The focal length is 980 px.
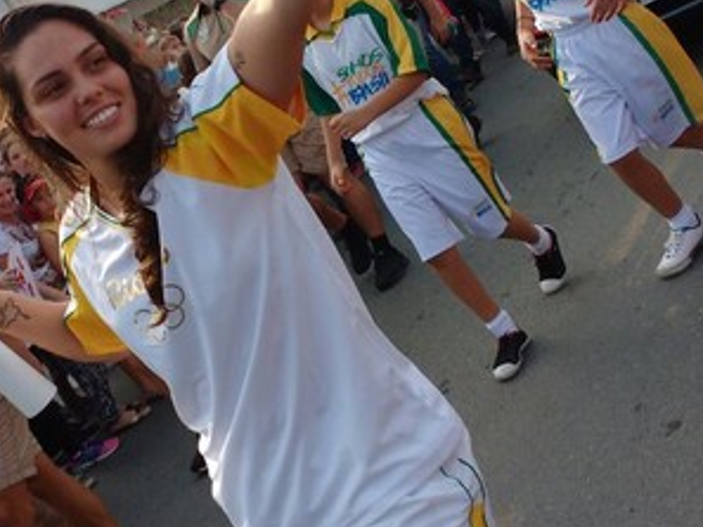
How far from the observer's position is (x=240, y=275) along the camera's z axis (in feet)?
5.93

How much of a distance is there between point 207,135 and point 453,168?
2826mm

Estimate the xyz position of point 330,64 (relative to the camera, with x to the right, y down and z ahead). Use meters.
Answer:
(-0.10, -0.93, 4.57)

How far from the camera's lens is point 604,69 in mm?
4338

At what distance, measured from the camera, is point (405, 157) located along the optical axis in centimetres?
453

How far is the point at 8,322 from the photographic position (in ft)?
7.95

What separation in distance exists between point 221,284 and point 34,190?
5.46m

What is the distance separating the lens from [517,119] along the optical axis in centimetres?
784

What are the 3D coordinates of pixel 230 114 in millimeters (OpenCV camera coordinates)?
(-217, -268, 1741)

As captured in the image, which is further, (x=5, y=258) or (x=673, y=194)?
(x=5, y=258)

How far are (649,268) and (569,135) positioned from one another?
7.76 feet

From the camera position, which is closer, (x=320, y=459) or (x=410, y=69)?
(x=320, y=459)

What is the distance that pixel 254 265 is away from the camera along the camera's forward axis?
1.82 m

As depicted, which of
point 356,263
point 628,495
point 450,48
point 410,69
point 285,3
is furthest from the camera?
point 450,48

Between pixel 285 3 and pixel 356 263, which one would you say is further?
pixel 356 263

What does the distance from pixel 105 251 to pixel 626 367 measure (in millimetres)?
2667

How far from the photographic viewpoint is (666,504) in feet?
10.7

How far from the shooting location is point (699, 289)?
4322 mm

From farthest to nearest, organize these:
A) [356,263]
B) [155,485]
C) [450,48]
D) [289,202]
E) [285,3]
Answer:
[450,48]
[356,263]
[155,485]
[289,202]
[285,3]

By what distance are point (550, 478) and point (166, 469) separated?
2.48m

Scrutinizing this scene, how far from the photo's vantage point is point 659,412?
372 cm

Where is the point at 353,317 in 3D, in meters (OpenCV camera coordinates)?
(0.00, 0.11, 1.99)

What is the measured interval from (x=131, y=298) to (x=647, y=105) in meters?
3.02
